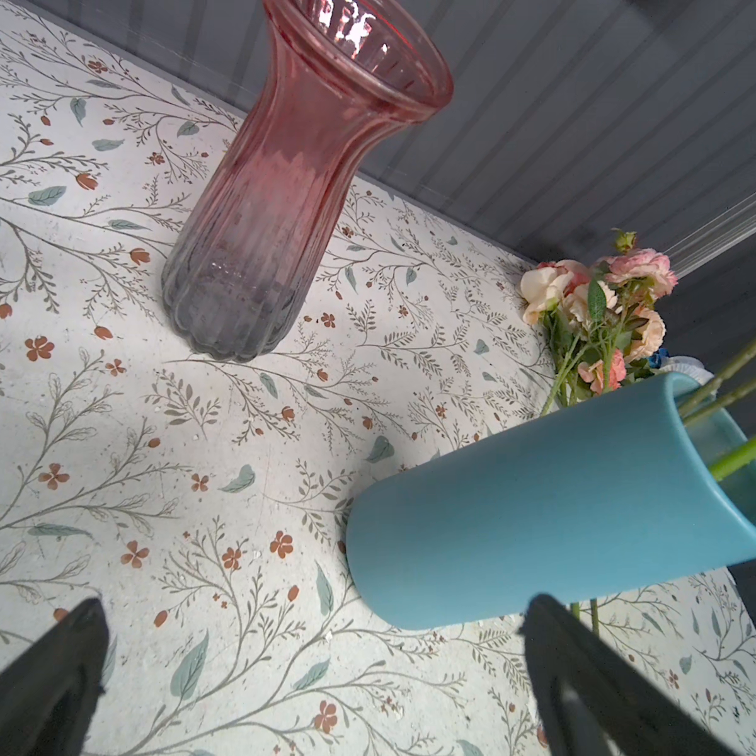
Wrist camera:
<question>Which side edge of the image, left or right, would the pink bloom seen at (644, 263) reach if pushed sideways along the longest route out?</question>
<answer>Left</answer>
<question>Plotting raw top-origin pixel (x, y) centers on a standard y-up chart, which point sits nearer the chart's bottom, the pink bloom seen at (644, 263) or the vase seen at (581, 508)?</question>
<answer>The pink bloom</answer>
